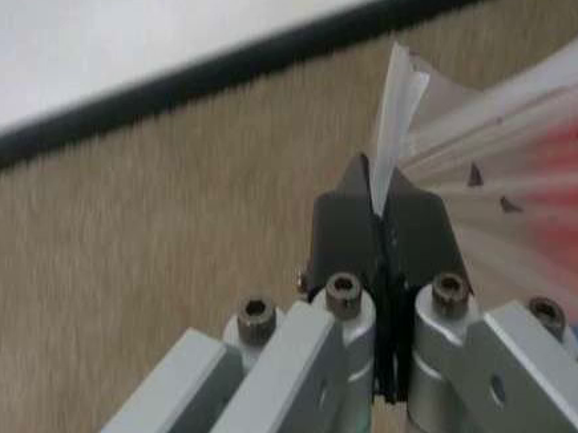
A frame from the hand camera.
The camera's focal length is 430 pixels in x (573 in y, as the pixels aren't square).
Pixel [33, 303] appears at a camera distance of 20 in.
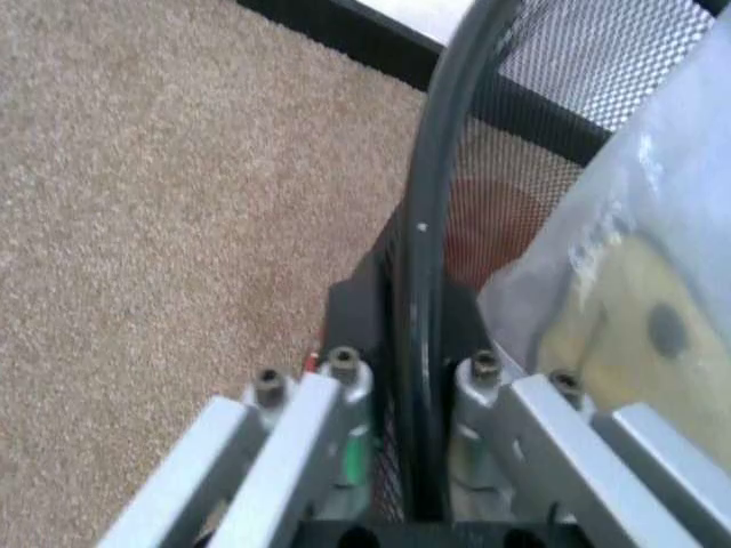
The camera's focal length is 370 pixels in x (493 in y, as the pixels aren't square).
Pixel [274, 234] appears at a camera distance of 13 in.
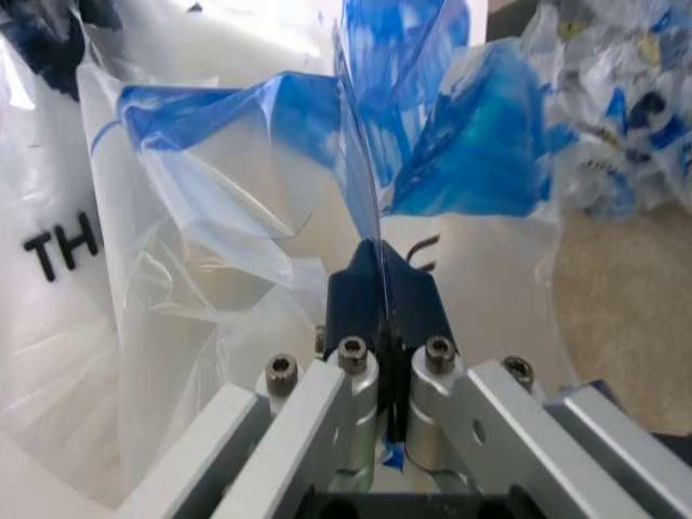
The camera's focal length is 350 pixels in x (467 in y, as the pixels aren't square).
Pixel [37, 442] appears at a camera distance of 10 in.
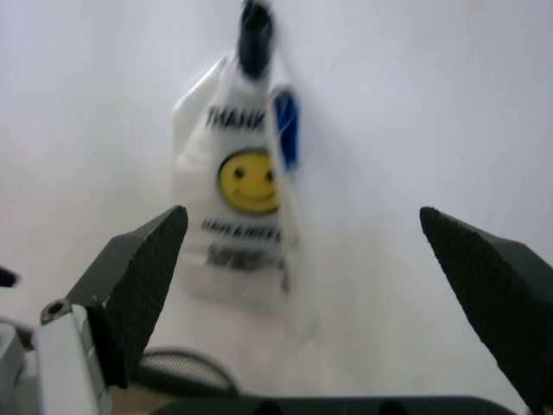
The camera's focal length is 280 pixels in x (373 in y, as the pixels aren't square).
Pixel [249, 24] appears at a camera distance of 17 in.
